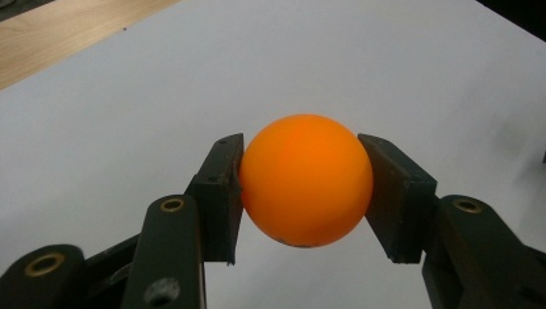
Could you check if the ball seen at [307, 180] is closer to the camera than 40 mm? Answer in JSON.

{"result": false}

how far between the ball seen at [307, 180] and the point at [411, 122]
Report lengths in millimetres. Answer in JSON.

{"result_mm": 252}

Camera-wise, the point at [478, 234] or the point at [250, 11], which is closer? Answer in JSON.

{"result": "point at [478, 234]"}

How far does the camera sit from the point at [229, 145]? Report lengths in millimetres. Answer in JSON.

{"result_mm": 100}

